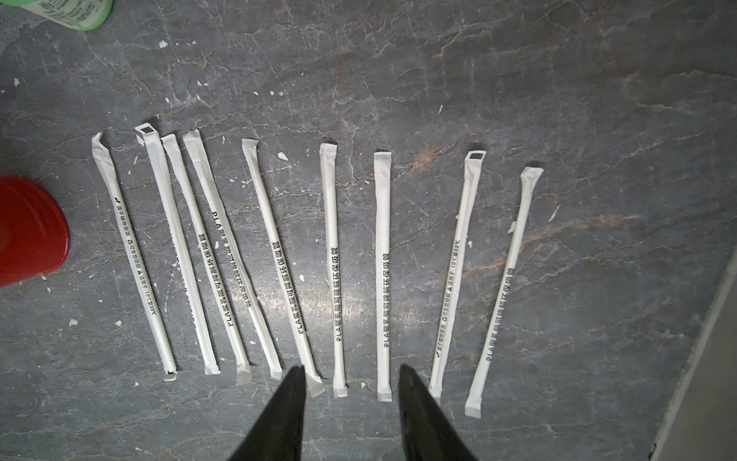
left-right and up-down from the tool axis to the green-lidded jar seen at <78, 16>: Left by 205 mm, then up by 135 mm.
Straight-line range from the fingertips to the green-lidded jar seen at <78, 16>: 299 mm.
